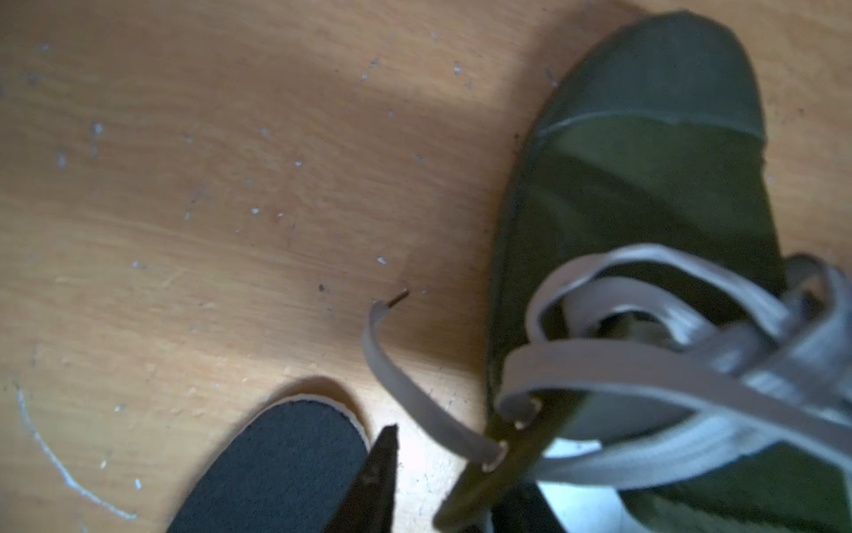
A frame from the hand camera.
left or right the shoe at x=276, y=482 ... left
